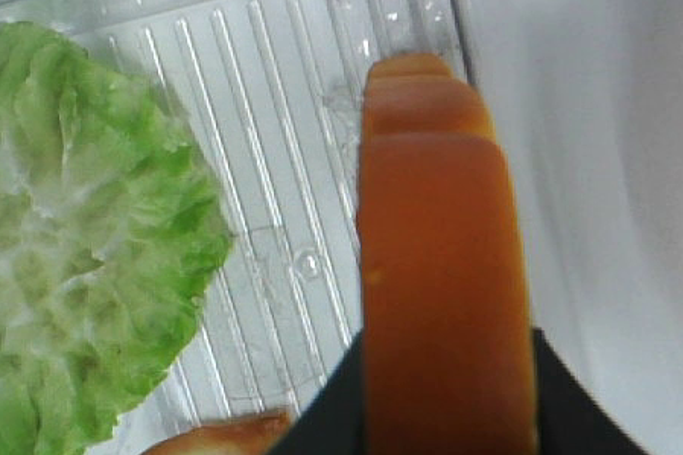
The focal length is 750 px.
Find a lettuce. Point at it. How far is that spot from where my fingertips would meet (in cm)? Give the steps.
Where the fingertips would meet: pixel (443, 382), depth: about 12.1 cm
Lettuce: pixel (98, 239), depth: about 21.1 cm
Forward = object depth - fingertip depth = 21.1 - 12.1 = 9.0 cm
Right of the fingertips: about -9.7 cm
Down from the fingertips: about -1.6 cm
Total distance = sqrt(forward^2 + right^2 + down^2) = sqrt(9.0^2 + (-9.7)^2 + (-1.6)^2) = 13.3 cm
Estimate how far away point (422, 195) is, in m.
0.085
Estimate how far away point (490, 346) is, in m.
0.080
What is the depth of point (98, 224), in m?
0.212
